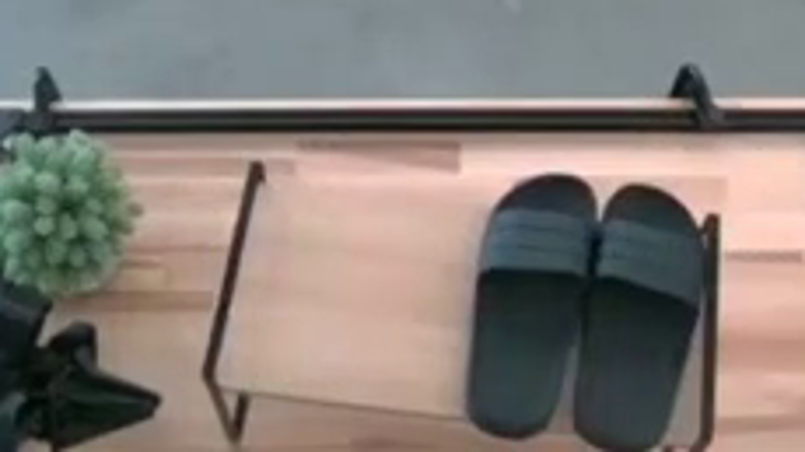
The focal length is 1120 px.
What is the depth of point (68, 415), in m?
0.846
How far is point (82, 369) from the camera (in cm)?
87.3
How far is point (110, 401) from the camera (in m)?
0.844
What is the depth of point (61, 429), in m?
0.840
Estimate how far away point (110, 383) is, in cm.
87.2
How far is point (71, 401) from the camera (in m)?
0.836
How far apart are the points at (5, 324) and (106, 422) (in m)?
0.105
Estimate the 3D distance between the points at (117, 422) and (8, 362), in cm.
9.1
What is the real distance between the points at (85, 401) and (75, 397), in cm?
0.8
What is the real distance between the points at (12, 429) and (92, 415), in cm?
8.3
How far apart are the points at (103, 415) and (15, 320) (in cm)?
9.6
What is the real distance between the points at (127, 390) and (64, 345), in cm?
8.6
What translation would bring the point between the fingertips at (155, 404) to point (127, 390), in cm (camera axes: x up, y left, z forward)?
1.0, 2.3, 0.6
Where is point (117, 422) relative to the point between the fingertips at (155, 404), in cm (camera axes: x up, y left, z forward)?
-1.2, 2.6, -1.5
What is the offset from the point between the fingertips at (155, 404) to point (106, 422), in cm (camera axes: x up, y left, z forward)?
-1.1, 3.4, -1.7
